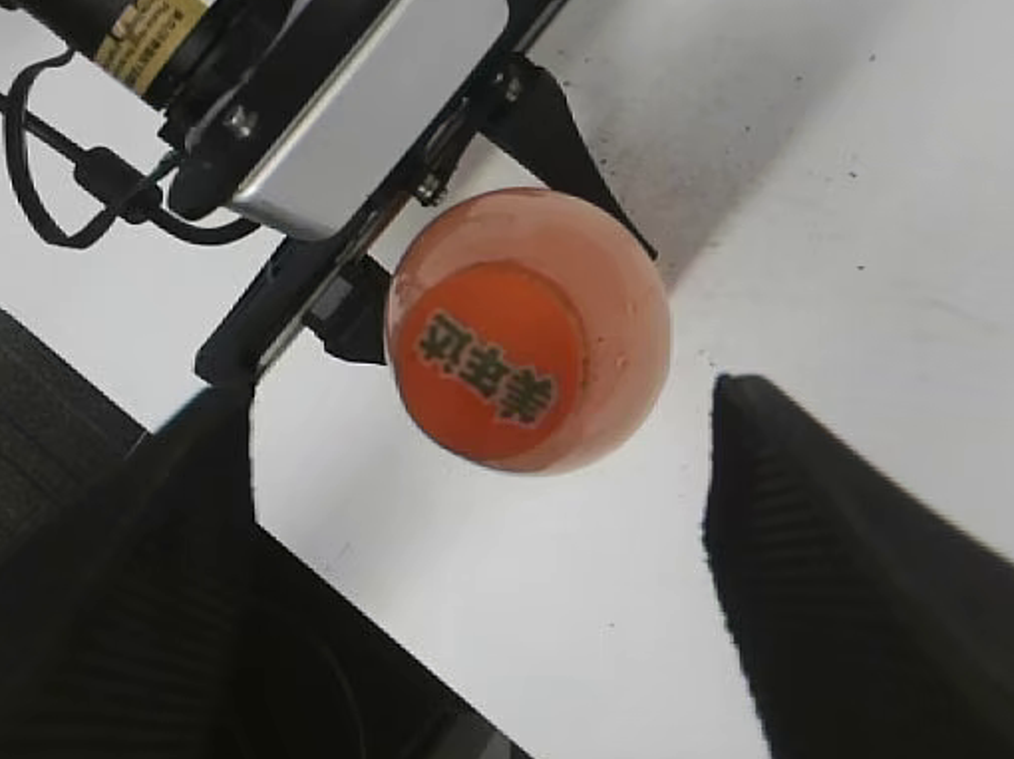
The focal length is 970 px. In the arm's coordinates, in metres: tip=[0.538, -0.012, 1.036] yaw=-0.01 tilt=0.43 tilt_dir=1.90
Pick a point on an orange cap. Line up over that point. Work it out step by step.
Orange cap: at (490, 346)
Where the gripper would land: (503, 419)
Error right in the picture: about -0.001 m
Error up in the picture: about 0.010 m
Picture right, in the arm's axes = (cos(yaw), sin(yaw)) = (cos(-0.01), sin(-0.01)) = (1.000, -0.010)
Picture up, in the arm's axes = (-sin(yaw), cos(yaw)) = (0.010, 1.000)
Move = error right * picture right + error up * picture up = -0.001 * (1.000, -0.010) + 0.010 * (0.010, 1.000) = (-0.001, 0.010) m
Goal = tip + move = (0.538, -0.012) + (-0.001, 0.010) = (0.537, -0.002) m
Length of the move = sqrt((-0.001)^2 + 0.010^2) = 0.010 m
Lined up already (within 0.02 m)? 0.010 < 0.02, so yes
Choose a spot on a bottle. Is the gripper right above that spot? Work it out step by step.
Bottle: at (529, 336)
Where the gripper would land: (503, 419)
Error right in the picture: about 0.005 m
Error up in the picture: about 0.012 m
Picture right, in the arm's axes = (cos(yaw), sin(yaw)) = (cos(-0.01), sin(-0.01)) = (1.000, -0.010)
Picture up, in the arm's axes = (-sin(yaw), cos(yaw)) = (0.010, 1.000)
Move = error right * picture right + error up * picture up = 0.005 * (1.000, -0.010) + 0.012 * (0.010, 1.000) = (0.005, 0.012) m
Goal = tip + move = (0.538, -0.012) + (0.005, 0.012) = (0.543, 0.000) m
Length of the move = sqrt(0.005^2 + 0.012^2) = 0.013 m
Lined up (within 0.02 m)? 0.013 < 0.02, so yes
